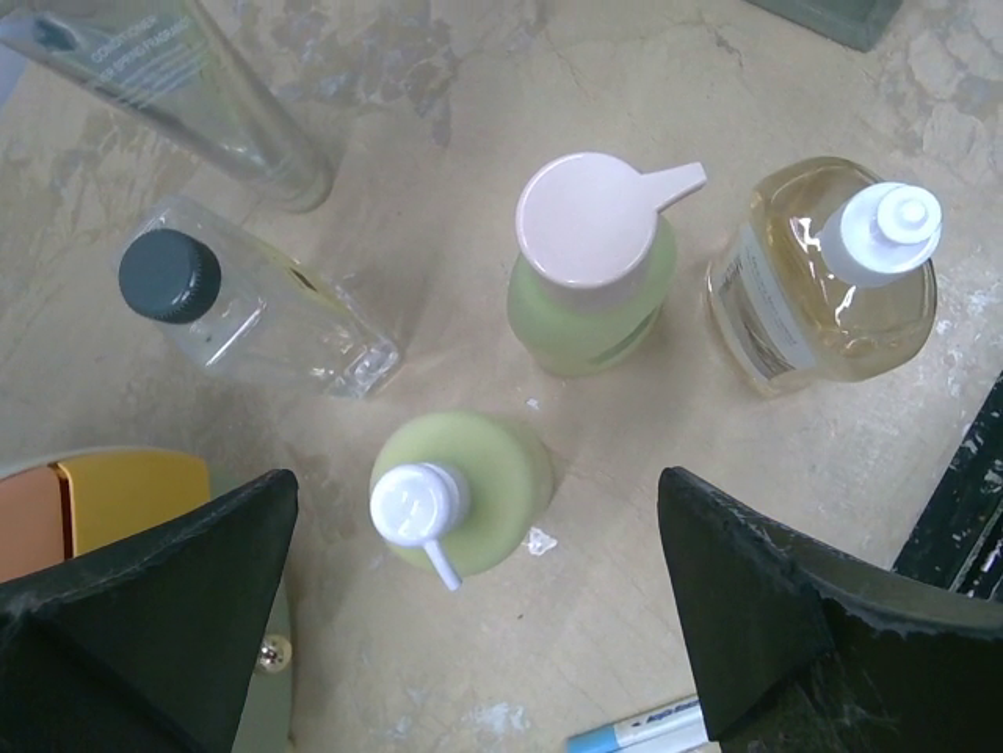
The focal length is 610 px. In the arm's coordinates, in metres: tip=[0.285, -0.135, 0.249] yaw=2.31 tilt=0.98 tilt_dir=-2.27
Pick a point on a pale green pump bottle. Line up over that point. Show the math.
Pale green pump bottle: pixel (593, 270)
Going straight down, the gripper lands at: (564, 472)
Gap right in the picture: about 0.027 m
Gap up in the picture: about 0.069 m
Picture right, in the arm's axes = (cos(yaw), sin(yaw)) = (cos(2.31), sin(2.31)) = (-0.674, 0.739)
Picture up, in the arm's axes = (-sin(yaw), cos(yaw)) = (-0.739, -0.674)
Move = gap right * picture right + gap up * picture up = 0.027 * (-0.674, 0.739) + 0.069 * (-0.739, -0.674) = (-0.069, -0.027) m
Goal = tip + move = (0.285, -0.135) + (-0.069, -0.027) = (0.216, -0.162) m
Distance to move = sqrt((-0.069)^2 + (-0.027)^2) = 0.074 m
Lined up to begin with (within 0.02 m)? 0.074 >= 0.02, so no
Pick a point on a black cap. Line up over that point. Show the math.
Black cap: pixel (168, 273)
Going straight down, the gripper lands at: (564, 472)
Gap right in the picture: about -0.132 m
Gap up in the picture: about 0.077 m
Picture right, in the arm's axes = (cos(yaw), sin(yaw)) = (cos(2.31), sin(2.31)) = (-0.674, 0.739)
Picture up, in the arm's axes = (-sin(yaw), cos(yaw)) = (-0.739, -0.674)
Move = gap right * picture right + gap up * picture up = -0.132 * (-0.674, 0.739) + 0.077 * (-0.739, -0.674) = (0.032, -0.149) m
Goal = tip + move = (0.285, -0.135) + (0.032, -0.149) = (0.317, -0.284) m
Distance to move = sqrt(0.032^2 + (-0.149)^2) = 0.152 m
Lined up to begin with (within 0.02 m)? 0.152 >= 0.02, so no
